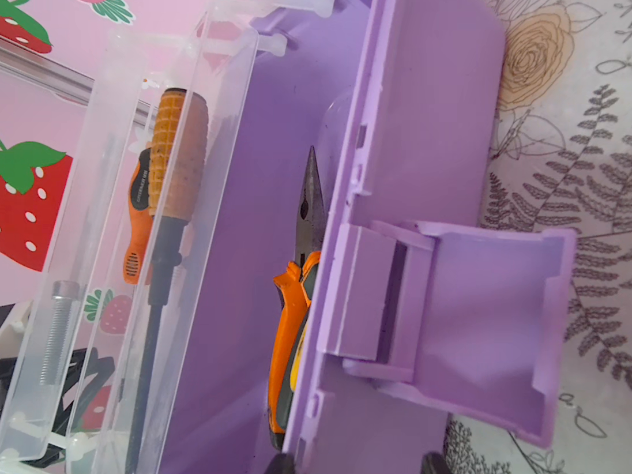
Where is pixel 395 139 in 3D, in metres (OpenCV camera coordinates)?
(0.025, -0.028, 0.119)

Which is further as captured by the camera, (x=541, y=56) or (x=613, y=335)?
(x=541, y=56)

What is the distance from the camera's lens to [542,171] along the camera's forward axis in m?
0.134

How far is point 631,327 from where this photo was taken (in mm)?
100

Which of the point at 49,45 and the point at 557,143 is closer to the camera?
the point at 557,143

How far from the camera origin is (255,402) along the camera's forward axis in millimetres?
213

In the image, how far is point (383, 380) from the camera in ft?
0.346

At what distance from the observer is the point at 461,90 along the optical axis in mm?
142

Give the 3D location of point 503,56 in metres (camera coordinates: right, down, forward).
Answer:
(0.081, -0.072, 0.162)

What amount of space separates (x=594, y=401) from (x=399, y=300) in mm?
64

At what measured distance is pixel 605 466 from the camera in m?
0.096

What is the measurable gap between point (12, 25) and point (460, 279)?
0.705 m

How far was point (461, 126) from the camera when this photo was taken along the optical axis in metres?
0.141

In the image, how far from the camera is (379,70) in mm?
112

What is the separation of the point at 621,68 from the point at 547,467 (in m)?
0.123

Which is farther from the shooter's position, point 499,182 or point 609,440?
point 499,182

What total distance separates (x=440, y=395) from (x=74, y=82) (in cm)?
74.8

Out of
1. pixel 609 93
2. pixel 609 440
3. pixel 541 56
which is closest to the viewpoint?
pixel 609 440

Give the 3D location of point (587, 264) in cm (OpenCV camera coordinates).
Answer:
(8.7, 0.8, 11.4)

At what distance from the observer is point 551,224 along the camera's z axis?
127 millimetres

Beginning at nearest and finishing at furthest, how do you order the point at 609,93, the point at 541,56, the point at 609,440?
the point at 609,440, the point at 609,93, the point at 541,56

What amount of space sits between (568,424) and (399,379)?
0.055 metres

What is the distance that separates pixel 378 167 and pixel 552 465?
9.9cm
